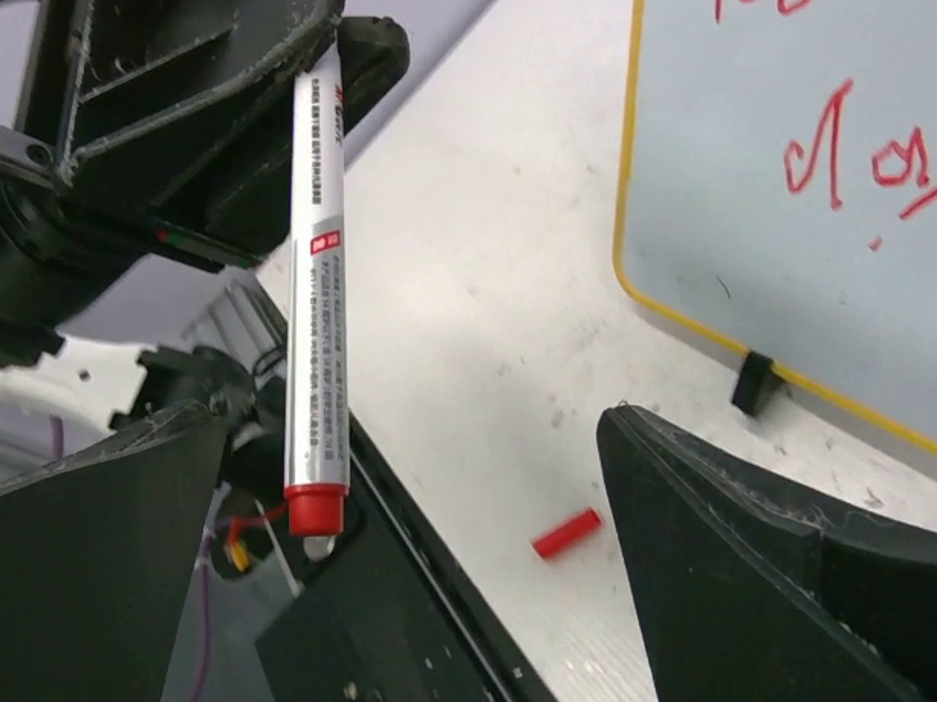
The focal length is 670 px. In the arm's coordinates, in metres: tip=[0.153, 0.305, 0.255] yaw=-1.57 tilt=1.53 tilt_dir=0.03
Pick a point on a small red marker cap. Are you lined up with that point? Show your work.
Small red marker cap: at (554, 542)
Going straight down, the gripper lands at: (729, 631)
Error right in the image: about -0.079 m
Error up in the image: about 0.057 m
Image right, in the arm's axes = (cos(yaw), sin(yaw)) = (cos(-1.57), sin(-1.57)) = (0.001, -1.000)
Image up, in the arm's axes = (-sin(yaw), cos(yaw)) = (1.000, 0.001)
Move = error right * image right + error up * image up = -0.079 * (0.001, -1.000) + 0.057 * (1.000, 0.001) = (0.057, 0.079) m
Target = tip + move = (0.153, 0.305) + (0.057, 0.079) = (0.210, 0.384) m
Length of the move = sqrt(0.057^2 + 0.079^2) = 0.097 m
Lined up (within 0.02 m)? 0.097 >= 0.02, so no
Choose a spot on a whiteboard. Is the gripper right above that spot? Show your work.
Whiteboard: at (847, 221)
Going straight down, the gripper lands at: (729, 631)
Error right in the image: about 0.111 m
Error up in the image: about 0.132 m
Image right, in the arm's axes = (cos(yaw), sin(yaw)) = (cos(-1.57), sin(-1.57)) = (0.001, -1.000)
Image up, in the arm's axes = (-sin(yaw), cos(yaw)) = (1.000, 0.001)
Move = error right * image right + error up * image up = 0.111 * (0.001, -1.000) + 0.132 * (1.000, 0.001) = (0.132, -0.111) m
Target = tip + move = (0.153, 0.305) + (0.132, -0.111) = (0.285, 0.194) m
Length of the move = sqrt(0.132^2 + (-0.111)^2) = 0.172 m
Lined up (within 0.02 m)? 0.172 >= 0.02, so no
